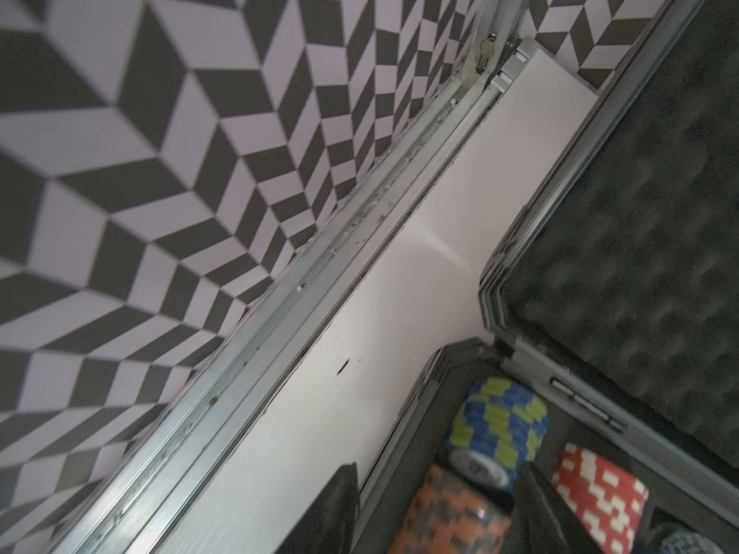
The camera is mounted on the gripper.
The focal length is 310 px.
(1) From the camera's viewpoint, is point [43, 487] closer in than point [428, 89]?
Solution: Yes.
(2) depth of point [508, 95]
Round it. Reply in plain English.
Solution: From where the picture was taken, point [508, 95] is about 26 cm away.
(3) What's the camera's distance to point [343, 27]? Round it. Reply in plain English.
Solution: The camera sees point [343, 27] at a depth of 15 cm.
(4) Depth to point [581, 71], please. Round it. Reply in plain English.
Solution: From the lens, point [581, 71] is about 26 cm away.
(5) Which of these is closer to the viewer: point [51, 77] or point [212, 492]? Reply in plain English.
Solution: In the depth comparison of point [51, 77] and point [212, 492], the closer one is point [51, 77].
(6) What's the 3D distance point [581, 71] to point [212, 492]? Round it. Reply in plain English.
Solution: distance from point [581, 71] to point [212, 492] is roughly 41 cm
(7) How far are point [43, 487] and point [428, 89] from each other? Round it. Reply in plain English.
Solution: The vector from point [43, 487] to point [428, 89] has a length of 34 cm.
